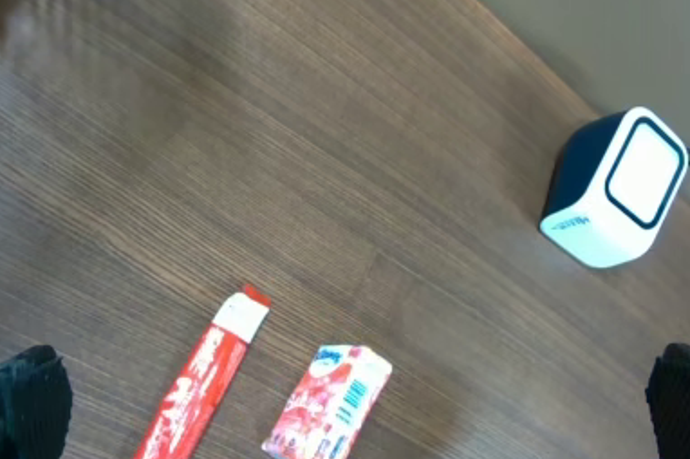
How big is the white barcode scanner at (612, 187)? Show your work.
Real size ~ 13.8 cm
Edges: (565, 248), (663, 123)
Size in the image = sqrt((663 - 565)**2 + (248 - 123)**2) = 159 px
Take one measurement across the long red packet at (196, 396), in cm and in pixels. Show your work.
Real size ~ 2.7 cm
Edges: (173, 384), (215, 406)
Size in the image = sqrt((215 - 173)**2 + (406 - 384)**2) = 47 px
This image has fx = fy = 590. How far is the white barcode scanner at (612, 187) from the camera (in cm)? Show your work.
Distance = focal length * real size / size in the image = 590 * 13.8 / 159 = 51.2 cm
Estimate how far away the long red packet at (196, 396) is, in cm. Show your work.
Distance = focal length * real size / size in the image = 590 * 2.7 / 47 = 33.9 cm
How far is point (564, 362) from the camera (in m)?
0.499
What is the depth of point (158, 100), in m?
0.372
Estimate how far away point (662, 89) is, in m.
0.567
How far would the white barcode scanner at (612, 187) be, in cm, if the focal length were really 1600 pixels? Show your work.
Distance = focal length * real size / size in the image = 1600 * 13.8 / 159 = 138.9 cm
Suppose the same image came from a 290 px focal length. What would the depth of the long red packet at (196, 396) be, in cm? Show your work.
Distance = focal length * real size / size in the image = 290 * 2.7 / 47 = 16.7 cm
